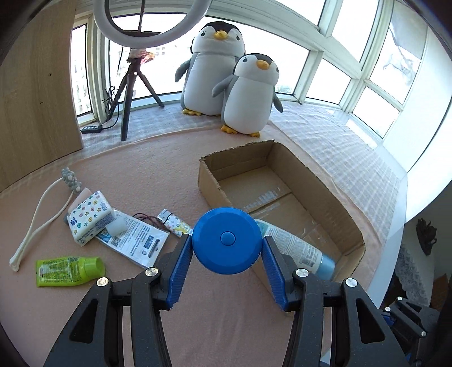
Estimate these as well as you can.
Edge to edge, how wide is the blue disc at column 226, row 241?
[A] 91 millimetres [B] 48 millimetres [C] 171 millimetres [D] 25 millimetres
[B]
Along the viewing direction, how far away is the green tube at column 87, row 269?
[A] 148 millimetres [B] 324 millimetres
[A]
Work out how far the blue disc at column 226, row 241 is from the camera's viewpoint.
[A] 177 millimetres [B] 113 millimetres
[B]
